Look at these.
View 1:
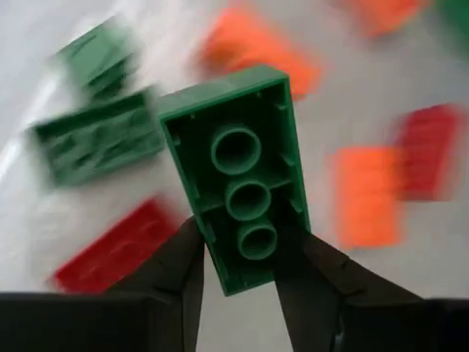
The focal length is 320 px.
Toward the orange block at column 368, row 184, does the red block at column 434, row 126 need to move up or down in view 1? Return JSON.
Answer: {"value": "down"}
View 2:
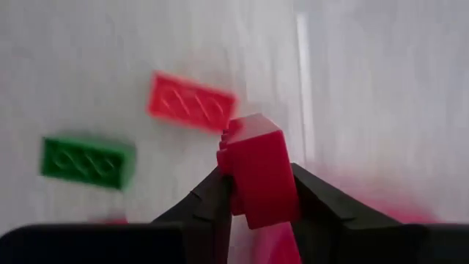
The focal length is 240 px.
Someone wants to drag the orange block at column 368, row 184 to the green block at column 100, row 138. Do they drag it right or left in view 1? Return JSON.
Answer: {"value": "left"}
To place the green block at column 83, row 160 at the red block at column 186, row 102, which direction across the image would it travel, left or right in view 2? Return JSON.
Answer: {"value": "right"}
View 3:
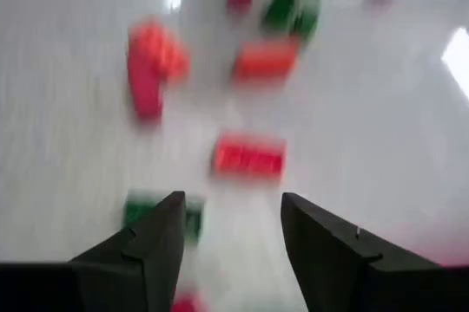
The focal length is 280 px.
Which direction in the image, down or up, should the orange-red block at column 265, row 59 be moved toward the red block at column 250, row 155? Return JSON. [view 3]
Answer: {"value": "down"}
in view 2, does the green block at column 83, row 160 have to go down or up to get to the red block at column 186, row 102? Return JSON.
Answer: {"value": "up"}
